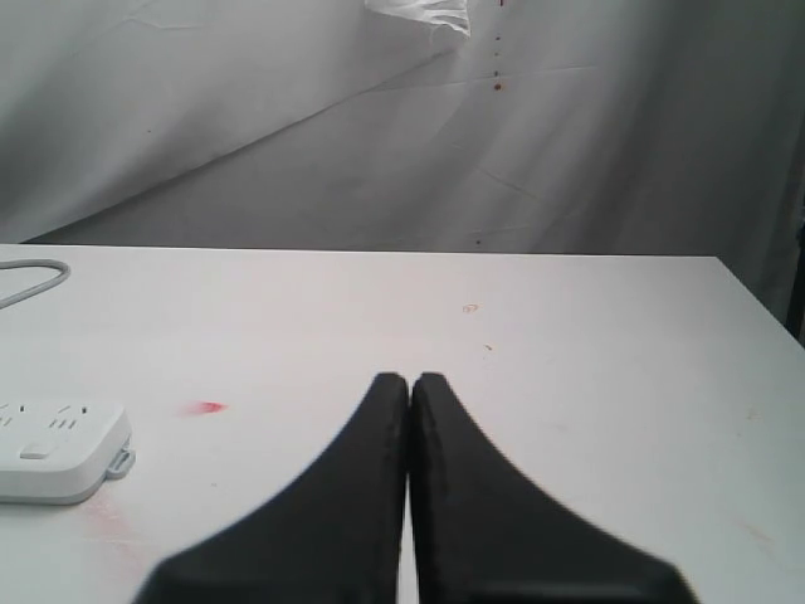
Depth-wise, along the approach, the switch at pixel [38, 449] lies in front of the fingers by 21.5 centimetres.
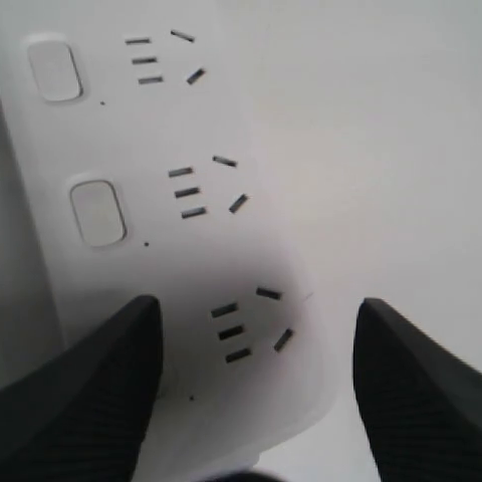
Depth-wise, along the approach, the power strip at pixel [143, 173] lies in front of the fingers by 3.8 centimetres.
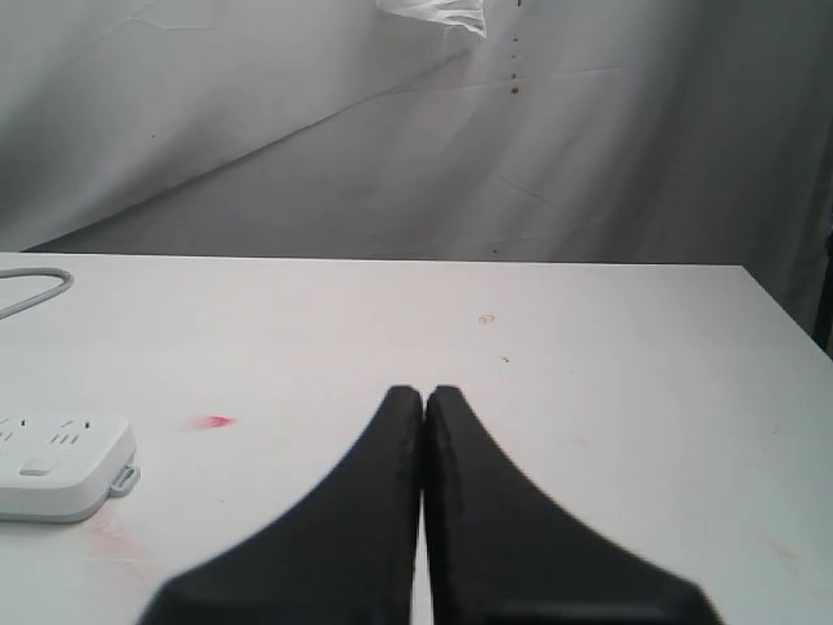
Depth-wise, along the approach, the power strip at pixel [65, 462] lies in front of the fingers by 21.8 centimetres.
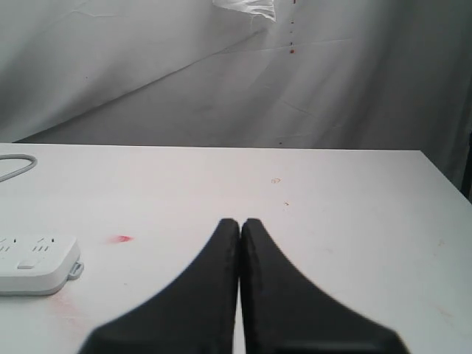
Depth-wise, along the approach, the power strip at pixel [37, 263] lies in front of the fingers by 21.6 centimetres.
